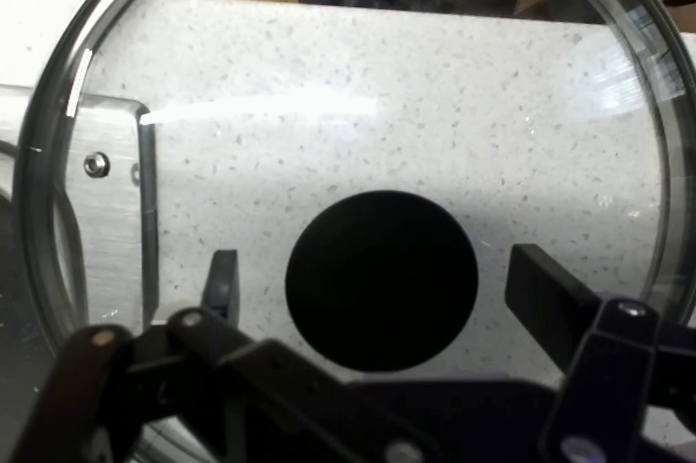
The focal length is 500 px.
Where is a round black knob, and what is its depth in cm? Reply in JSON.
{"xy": [381, 280], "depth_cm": 14.8}
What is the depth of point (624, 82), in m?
0.20
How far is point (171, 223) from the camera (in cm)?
22.0
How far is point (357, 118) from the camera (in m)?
0.21
